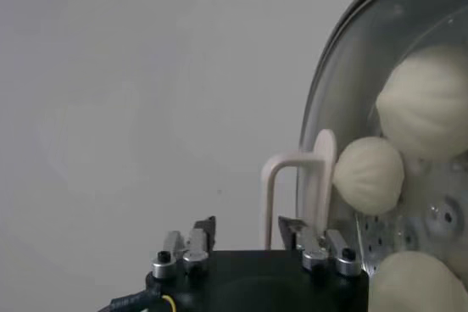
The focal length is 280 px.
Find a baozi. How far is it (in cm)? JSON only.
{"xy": [438, 101], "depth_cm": 17.4}
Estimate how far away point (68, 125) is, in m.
0.523
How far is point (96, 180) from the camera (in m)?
0.538
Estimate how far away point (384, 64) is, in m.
0.246
